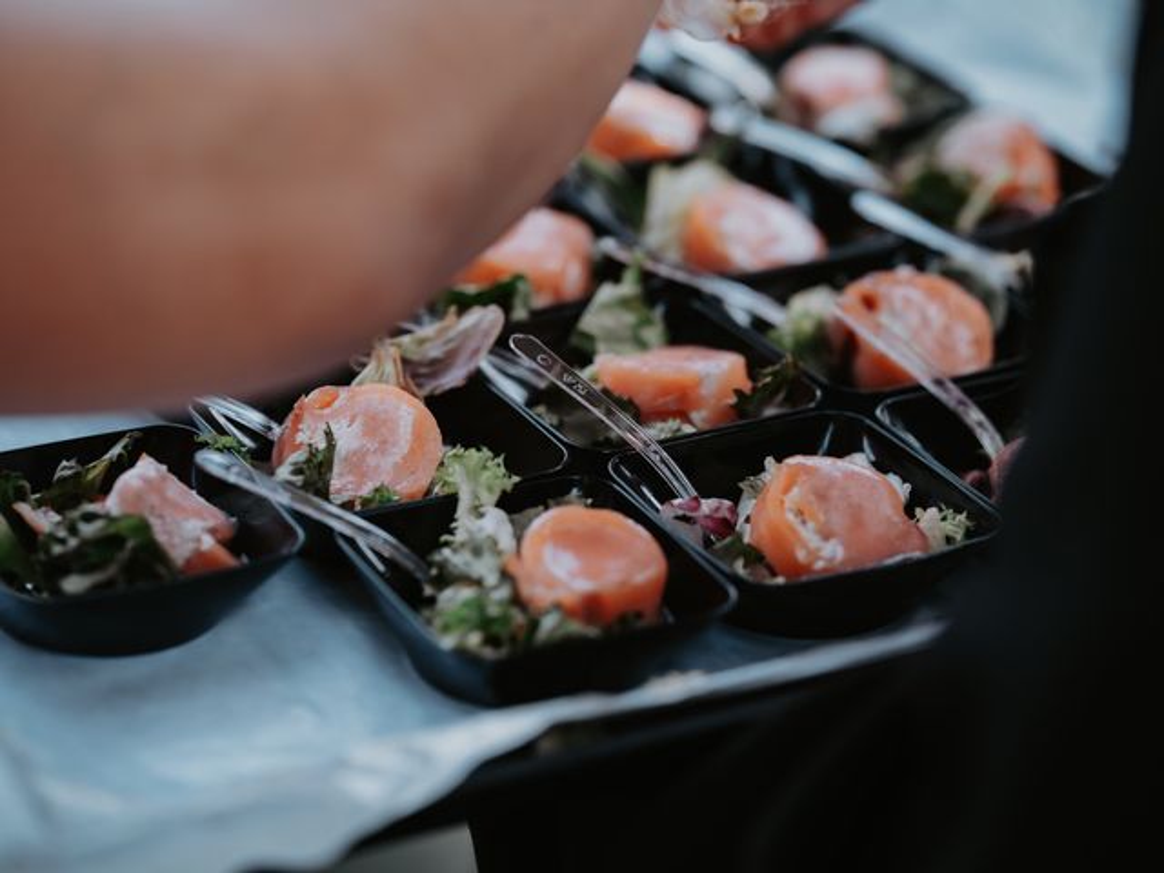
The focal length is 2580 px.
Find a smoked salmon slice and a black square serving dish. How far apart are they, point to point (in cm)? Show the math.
Smoked salmon slice: pixel (830, 519), depth: about 70.1 cm
Black square serving dish: pixel (550, 659), depth: about 63.3 cm
Gap in the image plane: about 8.2 cm
Depth gap = 70.1 - 63.3 = 6.8 cm
Total distance = sqrt(gap in the image plane^2 + depth gap^2) = sqrt(8.2^2 + 6.8^2) = 10.7 cm
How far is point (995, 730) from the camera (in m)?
0.524
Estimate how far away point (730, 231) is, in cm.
95.2
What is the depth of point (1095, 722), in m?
0.519
